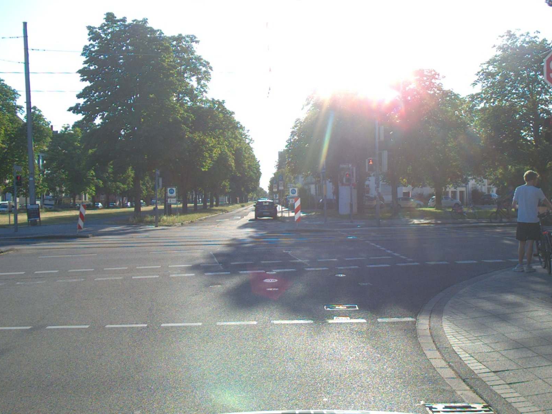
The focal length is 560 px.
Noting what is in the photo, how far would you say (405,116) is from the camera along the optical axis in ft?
105

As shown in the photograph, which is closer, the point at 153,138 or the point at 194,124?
the point at 153,138

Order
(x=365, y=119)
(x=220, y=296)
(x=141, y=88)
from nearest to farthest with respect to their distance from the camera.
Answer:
(x=220, y=296) < (x=365, y=119) < (x=141, y=88)

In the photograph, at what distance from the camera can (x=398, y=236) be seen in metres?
19.3

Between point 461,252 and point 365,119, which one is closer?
point 461,252

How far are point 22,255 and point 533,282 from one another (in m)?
13.0

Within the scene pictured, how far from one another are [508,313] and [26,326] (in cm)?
607

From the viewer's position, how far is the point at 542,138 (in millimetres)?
33568

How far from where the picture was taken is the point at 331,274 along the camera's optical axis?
11.0 meters

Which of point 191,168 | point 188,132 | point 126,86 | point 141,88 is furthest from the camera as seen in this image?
point 191,168

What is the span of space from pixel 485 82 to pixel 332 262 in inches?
1116

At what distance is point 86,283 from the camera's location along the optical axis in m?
10.7

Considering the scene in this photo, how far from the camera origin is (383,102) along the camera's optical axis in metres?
32.7

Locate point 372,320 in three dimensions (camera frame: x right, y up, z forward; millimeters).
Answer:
(1253, -1410, 7233)

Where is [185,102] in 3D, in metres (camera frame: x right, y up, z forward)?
(-7.67, 8.39, 47.36)

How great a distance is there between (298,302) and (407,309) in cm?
163

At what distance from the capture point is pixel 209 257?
560 inches

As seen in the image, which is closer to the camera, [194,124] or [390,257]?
[390,257]

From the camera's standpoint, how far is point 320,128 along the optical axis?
4328cm

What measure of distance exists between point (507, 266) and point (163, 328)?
817cm

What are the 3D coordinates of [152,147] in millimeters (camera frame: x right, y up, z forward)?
(-8511, 3897, 38848)

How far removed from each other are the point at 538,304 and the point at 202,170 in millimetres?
49464

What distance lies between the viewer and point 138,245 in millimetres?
17811
